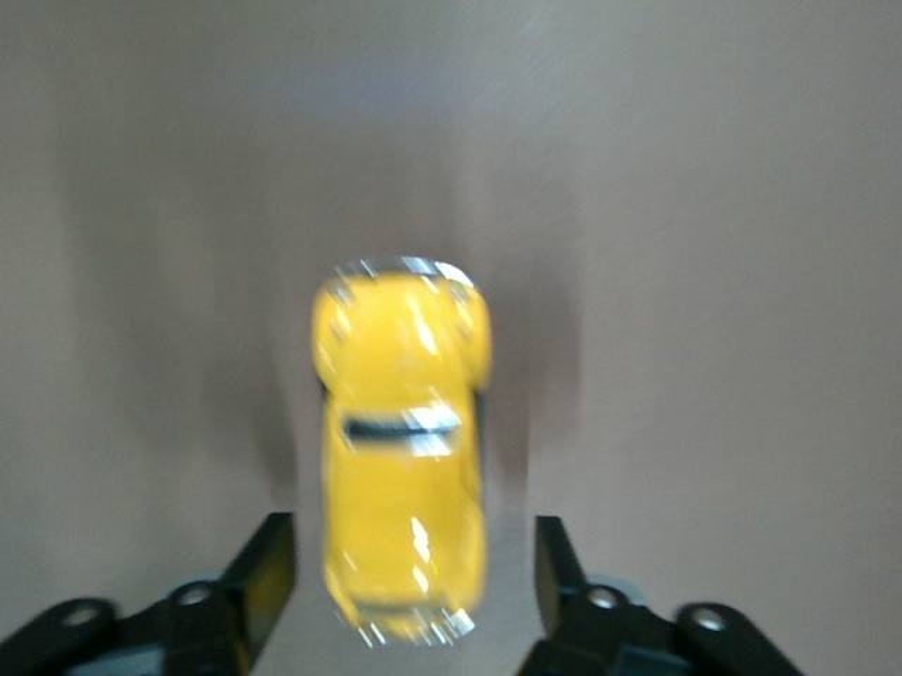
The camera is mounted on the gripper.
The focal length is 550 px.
jaw alignment to the yellow beetle car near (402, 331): 0 cm to the left and 7 cm up
